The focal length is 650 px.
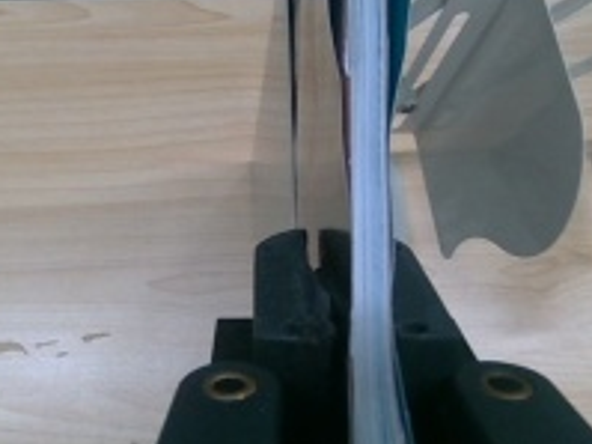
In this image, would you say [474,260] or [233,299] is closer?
[233,299]

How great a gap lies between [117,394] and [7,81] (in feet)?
0.626

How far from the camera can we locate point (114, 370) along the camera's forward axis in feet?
1.048

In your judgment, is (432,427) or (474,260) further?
(474,260)

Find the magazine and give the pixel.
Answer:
(370, 114)

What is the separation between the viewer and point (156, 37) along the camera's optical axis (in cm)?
39.0

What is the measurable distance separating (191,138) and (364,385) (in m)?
0.315

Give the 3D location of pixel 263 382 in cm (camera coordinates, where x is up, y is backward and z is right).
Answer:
(-1.8, -7.2, -0.4)

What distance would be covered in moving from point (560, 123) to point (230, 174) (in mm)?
186

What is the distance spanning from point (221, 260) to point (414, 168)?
126 millimetres

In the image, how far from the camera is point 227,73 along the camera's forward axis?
38.8cm

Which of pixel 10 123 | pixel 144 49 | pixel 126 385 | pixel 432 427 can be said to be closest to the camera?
pixel 432 427

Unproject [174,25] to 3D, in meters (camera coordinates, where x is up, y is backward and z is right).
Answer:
(0.120, -0.395, -0.075)

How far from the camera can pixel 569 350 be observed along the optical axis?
0.358 m

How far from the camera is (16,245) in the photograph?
0.334 meters

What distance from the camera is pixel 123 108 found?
1.216 ft

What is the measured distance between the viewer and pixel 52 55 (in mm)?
376

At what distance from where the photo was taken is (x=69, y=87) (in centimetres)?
37.0
